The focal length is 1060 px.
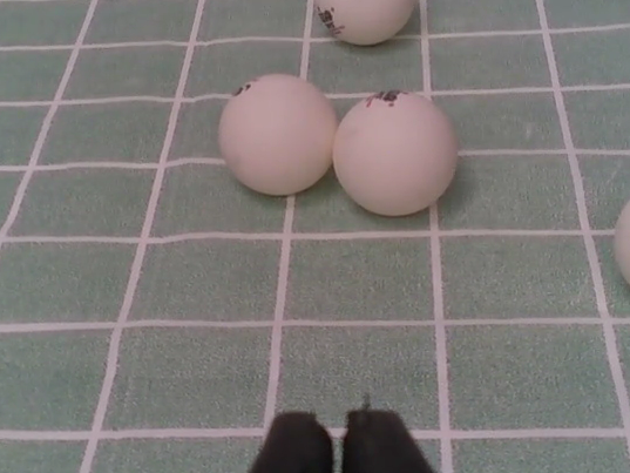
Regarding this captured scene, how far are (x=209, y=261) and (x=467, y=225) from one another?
8.5cm

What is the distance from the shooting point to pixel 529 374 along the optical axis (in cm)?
30.2

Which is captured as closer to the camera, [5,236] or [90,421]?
[90,421]

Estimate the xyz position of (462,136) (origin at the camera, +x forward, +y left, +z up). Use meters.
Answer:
(0.383, -0.053, 0.036)

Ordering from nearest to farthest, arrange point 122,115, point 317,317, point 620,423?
1. point 620,423
2. point 317,317
3. point 122,115

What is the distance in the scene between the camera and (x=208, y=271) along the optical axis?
0.340 metres

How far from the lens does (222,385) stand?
30.5 centimetres

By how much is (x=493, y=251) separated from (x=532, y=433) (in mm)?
71

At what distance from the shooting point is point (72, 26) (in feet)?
1.490

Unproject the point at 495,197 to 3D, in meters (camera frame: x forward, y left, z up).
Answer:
(0.357, -0.061, 0.013)

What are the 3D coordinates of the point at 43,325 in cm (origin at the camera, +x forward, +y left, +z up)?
(32.7, 8.3, -2.7)

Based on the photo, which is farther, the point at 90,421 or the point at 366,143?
the point at 366,143

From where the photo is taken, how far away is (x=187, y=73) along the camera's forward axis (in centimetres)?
42.2

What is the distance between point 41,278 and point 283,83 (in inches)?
3.99

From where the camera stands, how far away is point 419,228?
34.8cm

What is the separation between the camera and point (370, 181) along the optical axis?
0.336 meters

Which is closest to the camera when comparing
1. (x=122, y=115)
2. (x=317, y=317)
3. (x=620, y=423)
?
(x=620, y=423)

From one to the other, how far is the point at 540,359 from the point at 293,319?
74 mm

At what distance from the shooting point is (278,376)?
30.6 centimetres

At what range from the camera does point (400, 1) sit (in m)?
0.412

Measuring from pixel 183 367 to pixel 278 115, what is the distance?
88mm

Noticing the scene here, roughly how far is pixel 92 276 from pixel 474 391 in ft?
0.421

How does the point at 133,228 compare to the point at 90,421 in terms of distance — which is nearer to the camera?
the point at 90,421
